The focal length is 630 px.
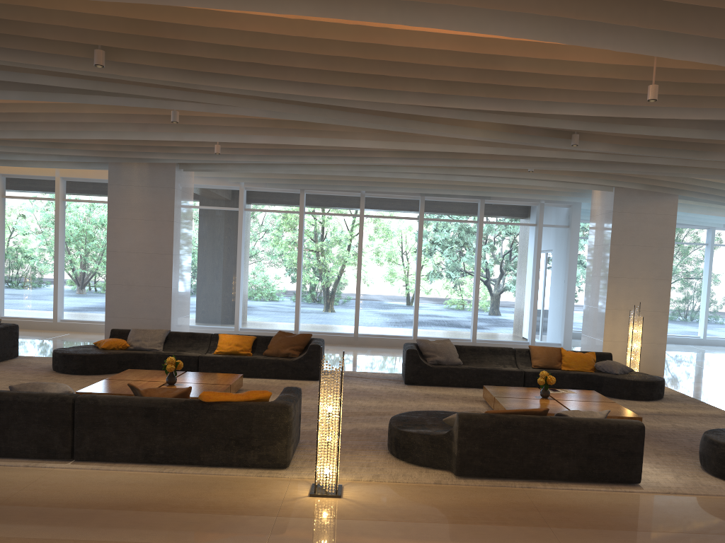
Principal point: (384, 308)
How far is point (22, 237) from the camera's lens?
47.4 ft

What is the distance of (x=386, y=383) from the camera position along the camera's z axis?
989 centimetres

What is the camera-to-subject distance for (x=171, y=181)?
11.8 meters

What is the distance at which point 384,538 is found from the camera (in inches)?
169

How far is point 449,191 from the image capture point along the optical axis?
45.0 ft

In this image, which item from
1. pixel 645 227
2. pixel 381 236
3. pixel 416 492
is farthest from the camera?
pixel 381 236

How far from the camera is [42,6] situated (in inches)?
204

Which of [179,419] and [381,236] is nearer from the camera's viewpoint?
[179,419]

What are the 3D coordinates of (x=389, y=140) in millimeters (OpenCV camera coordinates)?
(66, -2317, 8680)

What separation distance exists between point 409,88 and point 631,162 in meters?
4.22

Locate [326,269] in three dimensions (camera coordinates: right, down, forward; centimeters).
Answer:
(-136, -90, 1464)

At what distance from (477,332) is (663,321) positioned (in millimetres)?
4175

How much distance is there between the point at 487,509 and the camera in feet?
16.1

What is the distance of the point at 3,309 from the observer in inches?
572

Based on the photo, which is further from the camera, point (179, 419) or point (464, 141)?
point (464, 141)

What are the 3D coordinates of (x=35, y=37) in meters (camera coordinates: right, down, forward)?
(-3.06, -2.37, 5.51)

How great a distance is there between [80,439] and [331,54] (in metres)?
4.09

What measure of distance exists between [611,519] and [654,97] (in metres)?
3.74

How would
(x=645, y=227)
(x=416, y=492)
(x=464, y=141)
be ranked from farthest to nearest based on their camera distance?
(x=645, y=227) → (x=464, y=141) → (x=416, y=492)

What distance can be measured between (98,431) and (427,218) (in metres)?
10.2

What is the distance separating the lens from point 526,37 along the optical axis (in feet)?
14.5

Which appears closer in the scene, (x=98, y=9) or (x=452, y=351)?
(x=98, y=9)

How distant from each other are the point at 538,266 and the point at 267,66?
32.3 ft
